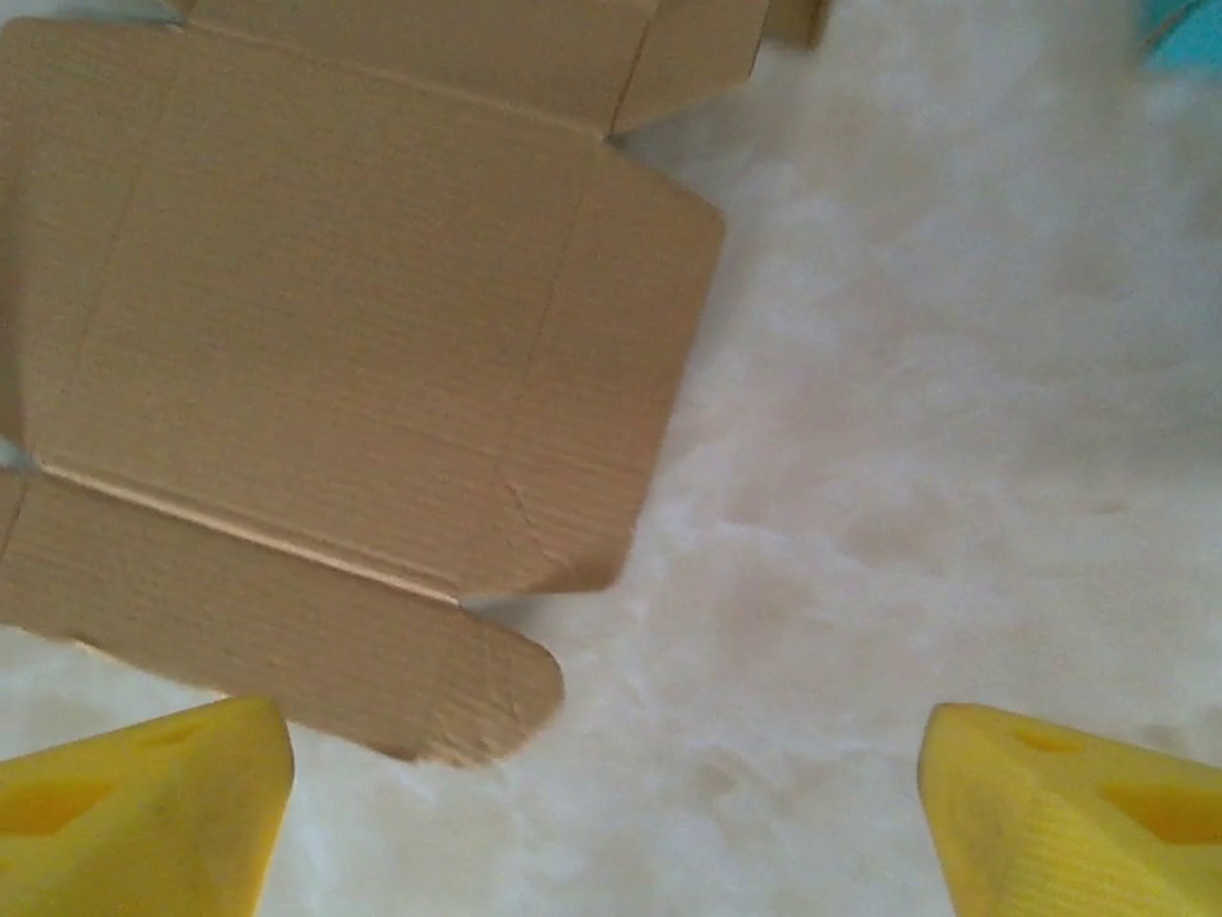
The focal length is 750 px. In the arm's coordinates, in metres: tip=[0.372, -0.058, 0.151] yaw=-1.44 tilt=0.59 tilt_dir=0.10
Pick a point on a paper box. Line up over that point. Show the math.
Paper box: pixel (346, 325)
Going straight down, the gripper lands at: (595, 637)
Gap right in the picture ≈ -0.080 m
Gap up in the picture ≈ 0.096 m
Picture right, in the arm's axes = (cos(yaw), sin(yaw)) = (cos(-1.44), sin(-1.44)) = (0.130, -0.991)
Picture up, in the arm's axes = (-sin(yaw), cos(yaw)) = (0.991, 0.130)
Move = gap right · picture right + gap up · picture up = -0.080 · (0.130, -0.991) + 0.096 · (0.991, 0.130) = (0.085, 0.092) m
New position = tip + move = (0.372, -0.058) + (0.085, 0.092) = (0.457, 0.034) m
Distance to move = √(0.085² + 0.092²) = 0.125 m
Already lined up (within 0.02 m)? 0.125 ≥ 0.02, so no
